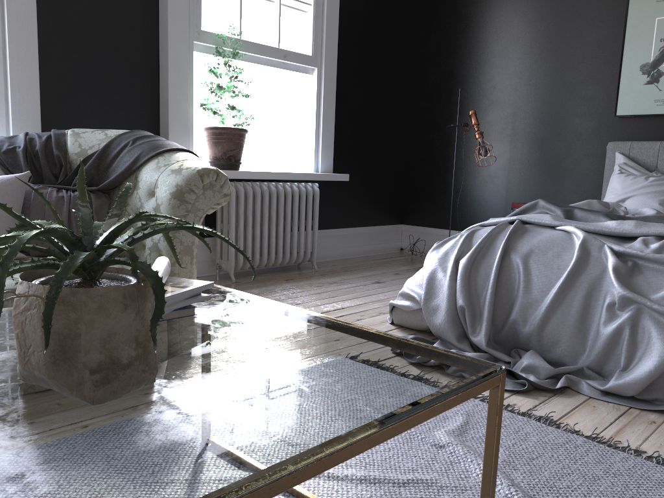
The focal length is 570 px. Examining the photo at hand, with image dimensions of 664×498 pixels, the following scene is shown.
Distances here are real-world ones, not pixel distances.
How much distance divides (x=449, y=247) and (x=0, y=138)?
8.61 ft

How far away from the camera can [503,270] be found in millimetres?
3071

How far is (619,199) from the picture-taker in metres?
4.53

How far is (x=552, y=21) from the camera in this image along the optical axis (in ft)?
18.1

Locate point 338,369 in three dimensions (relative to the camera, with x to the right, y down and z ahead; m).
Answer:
(0.01, 0.22, 1.13)

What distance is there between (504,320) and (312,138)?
10.5 feet

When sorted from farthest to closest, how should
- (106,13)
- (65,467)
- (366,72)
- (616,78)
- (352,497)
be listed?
(366,72) → (616,78) → (106,13) → (352,497) → (65,467)

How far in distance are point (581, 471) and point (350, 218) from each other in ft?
15.0

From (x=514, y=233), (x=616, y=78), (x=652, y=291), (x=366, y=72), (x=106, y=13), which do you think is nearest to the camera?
(x=652, y=291)

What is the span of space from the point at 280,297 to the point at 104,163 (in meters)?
1.60

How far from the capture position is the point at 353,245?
249 inches

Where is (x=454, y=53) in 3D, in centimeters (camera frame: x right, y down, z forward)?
(134, -226, 628)

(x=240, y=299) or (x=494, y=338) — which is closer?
(x=240, y=299)

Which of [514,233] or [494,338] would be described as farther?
[514,233]

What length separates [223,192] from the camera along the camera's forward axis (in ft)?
9.83

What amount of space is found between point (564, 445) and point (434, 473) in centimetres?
56

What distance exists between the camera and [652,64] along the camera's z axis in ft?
16.1

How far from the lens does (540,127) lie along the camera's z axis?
5.69 m

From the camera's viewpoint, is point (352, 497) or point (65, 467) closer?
point (65, 467)

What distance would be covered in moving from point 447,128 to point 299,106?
1.73 metres

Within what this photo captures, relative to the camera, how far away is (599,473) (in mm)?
1881

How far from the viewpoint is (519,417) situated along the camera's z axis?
2.29 m

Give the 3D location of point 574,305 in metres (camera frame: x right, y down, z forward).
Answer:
(1.17, 0.22, 2.78)
